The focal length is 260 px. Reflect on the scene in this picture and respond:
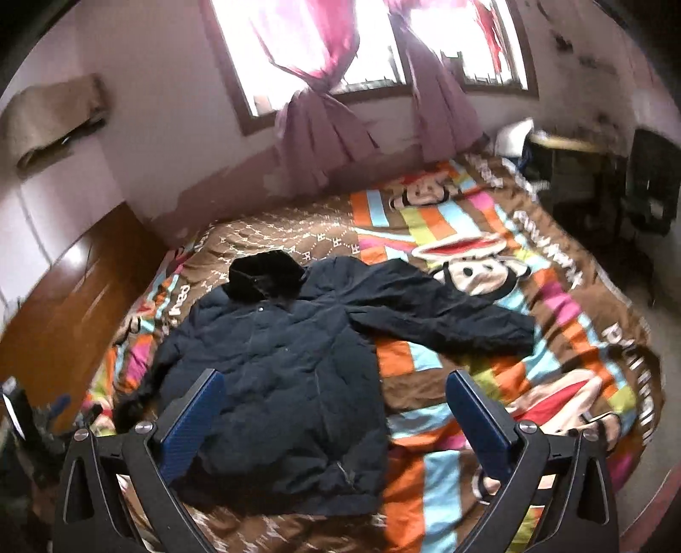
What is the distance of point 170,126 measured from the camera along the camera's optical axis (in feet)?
3.207

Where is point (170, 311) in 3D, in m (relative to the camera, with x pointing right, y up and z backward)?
(-0.659, -0.059, -0.896)

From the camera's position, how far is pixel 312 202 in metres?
1.221

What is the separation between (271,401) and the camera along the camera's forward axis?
46.6cm

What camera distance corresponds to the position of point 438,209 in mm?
993

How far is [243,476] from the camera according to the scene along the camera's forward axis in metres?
0.370

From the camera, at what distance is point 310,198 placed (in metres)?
1.259

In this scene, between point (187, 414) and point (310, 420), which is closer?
point (187, 414)

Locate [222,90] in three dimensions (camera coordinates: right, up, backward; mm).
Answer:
(-564, 1029, -911)

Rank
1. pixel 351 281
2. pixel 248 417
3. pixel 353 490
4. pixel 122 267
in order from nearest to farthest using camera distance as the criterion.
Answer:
pixel 353 490 → pixel 248 417 → pixel 351 281 → pixel 122 267

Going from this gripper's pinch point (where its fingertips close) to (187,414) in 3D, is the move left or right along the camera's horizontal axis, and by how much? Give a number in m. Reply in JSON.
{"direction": "left", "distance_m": 0.055}

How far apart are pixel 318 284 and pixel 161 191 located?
4.189 ft

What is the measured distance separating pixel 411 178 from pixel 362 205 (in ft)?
1.063

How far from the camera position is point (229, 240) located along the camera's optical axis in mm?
1083

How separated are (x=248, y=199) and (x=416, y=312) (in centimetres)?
117.3

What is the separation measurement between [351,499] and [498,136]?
5.412 ft

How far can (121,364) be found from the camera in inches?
28.57

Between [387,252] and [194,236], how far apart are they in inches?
42.58

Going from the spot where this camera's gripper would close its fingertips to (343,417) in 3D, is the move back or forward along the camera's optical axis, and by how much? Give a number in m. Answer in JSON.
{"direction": "forward", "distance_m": 0.294}

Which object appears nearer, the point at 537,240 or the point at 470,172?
the point at 537,240

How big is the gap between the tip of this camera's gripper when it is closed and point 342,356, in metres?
0.385

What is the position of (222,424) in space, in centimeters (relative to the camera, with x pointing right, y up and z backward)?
(-22.9, -25.9, -45.1)

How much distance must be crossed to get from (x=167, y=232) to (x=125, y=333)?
2.762 ft

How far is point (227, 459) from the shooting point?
395mm

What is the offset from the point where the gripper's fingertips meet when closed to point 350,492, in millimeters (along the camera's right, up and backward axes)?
(22, -268, -193)

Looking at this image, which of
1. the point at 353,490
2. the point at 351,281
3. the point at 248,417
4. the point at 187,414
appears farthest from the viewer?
the point at 351,281

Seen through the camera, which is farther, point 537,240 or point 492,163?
point 492,163
